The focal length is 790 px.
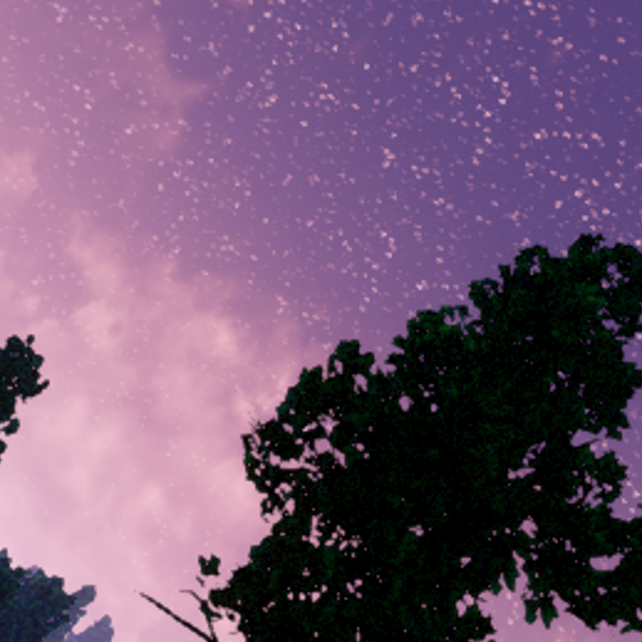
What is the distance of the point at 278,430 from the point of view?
28746 millimetres

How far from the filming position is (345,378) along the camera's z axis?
2785cm

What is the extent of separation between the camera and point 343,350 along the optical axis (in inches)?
1098

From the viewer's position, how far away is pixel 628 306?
36512 mm

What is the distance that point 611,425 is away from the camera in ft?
118

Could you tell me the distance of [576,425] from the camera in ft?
84.7
